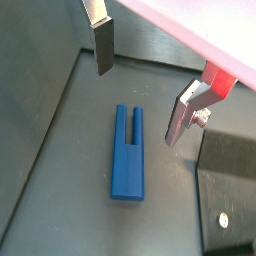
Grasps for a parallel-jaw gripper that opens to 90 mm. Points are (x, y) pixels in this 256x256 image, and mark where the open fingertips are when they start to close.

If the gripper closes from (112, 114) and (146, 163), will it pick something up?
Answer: No

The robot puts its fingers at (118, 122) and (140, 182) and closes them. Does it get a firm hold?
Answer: No

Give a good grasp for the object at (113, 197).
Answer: [[105, 148], [150, 152]]

